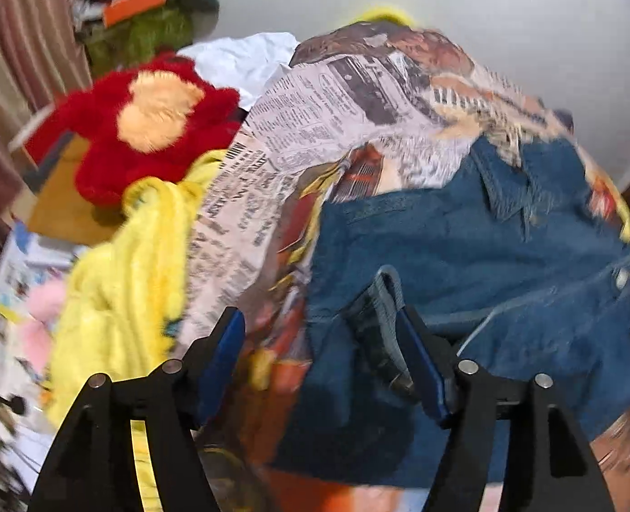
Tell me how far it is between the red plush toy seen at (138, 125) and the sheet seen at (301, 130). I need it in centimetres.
22.6 cm.
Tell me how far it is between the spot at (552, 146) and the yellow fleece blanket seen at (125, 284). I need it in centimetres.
47.0 cm.
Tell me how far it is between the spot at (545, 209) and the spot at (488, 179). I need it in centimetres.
8.6 cm.
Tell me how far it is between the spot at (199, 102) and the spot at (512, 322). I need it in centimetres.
48.5 cm.
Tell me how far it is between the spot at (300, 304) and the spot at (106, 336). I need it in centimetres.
16.8 cm.
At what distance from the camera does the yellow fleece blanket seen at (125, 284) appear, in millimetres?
184 mm.
